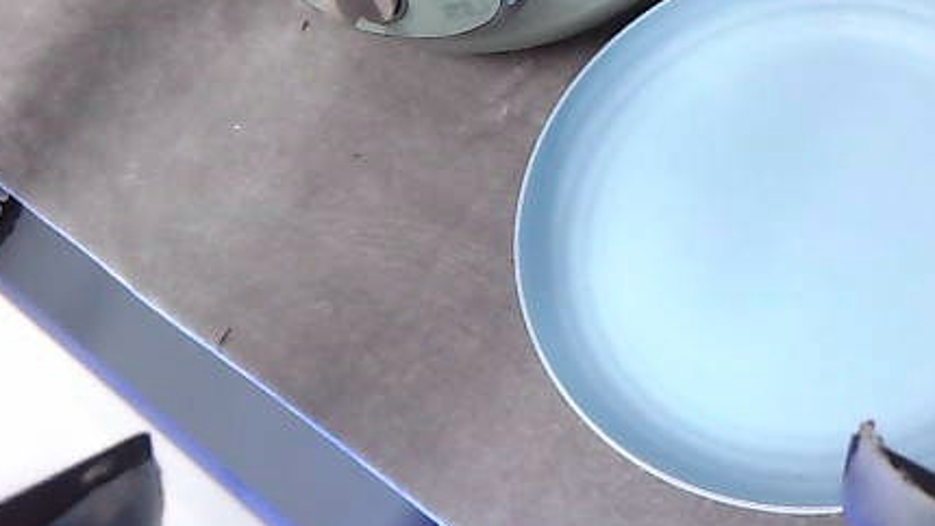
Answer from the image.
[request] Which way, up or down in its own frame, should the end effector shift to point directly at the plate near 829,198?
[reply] It's down.
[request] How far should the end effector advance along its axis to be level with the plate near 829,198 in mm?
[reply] Approx. 216 millimeters.
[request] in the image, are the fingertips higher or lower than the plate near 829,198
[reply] In the image, the fingertips appear lower than the plate near 829,198.
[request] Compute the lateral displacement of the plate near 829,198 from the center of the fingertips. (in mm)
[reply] Around 114 millimeters to the right.
